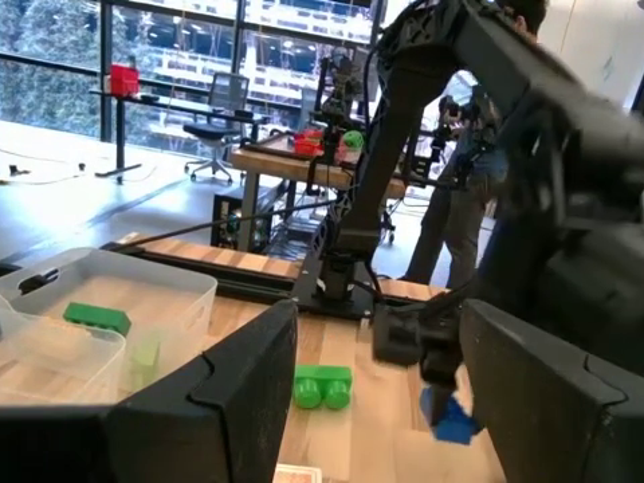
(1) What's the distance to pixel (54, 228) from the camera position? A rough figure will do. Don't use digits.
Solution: two hundred ninety-six centimetres
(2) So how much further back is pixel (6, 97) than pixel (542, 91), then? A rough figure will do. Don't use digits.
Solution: four hundred fifty-four centimetres
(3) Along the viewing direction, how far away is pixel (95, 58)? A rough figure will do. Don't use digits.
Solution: four hundred fifty-three centimetres
